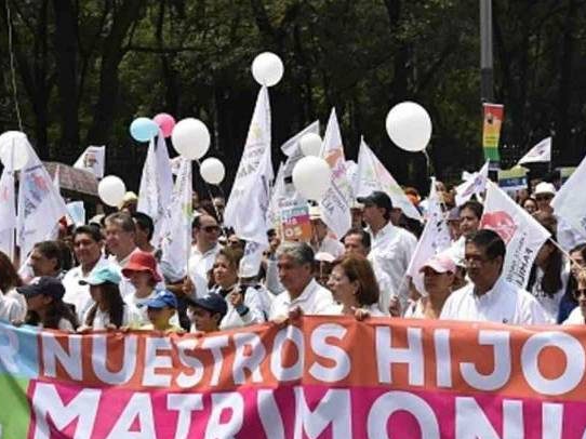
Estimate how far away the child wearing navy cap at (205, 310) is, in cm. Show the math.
Opposite edges: (210, 293), (210, 332)
Real size ≈ 22.7 cm
Size in pixels = 332 - 293 = 39 px
Focal length ≈ 2460 px
Depth = focal length * real size / size in pixels = 2460 * 22.7 / 39 = 1431.8 cm
